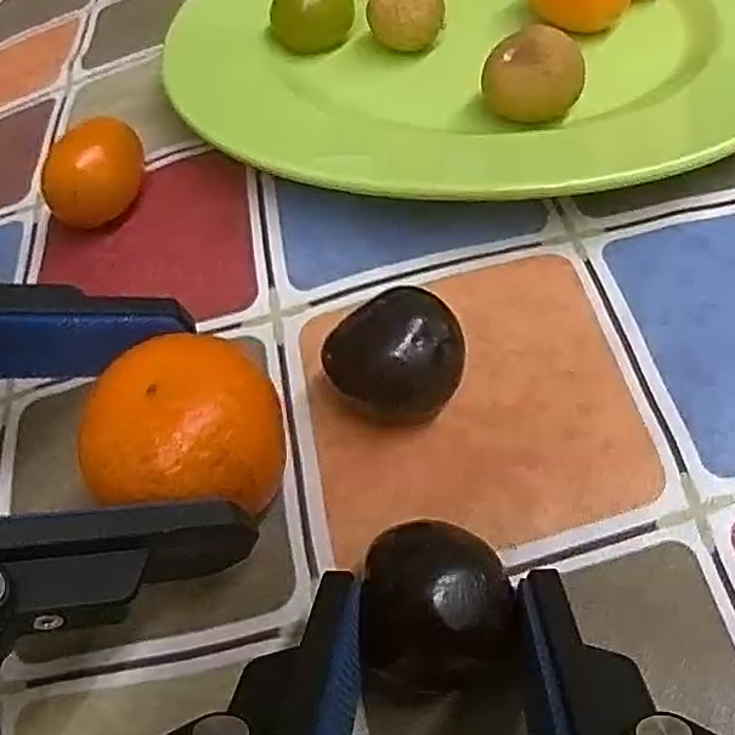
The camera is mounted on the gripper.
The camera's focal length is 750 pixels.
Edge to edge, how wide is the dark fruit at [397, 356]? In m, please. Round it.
0.03 metres.
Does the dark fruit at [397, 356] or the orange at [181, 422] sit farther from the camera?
The dark fruit.
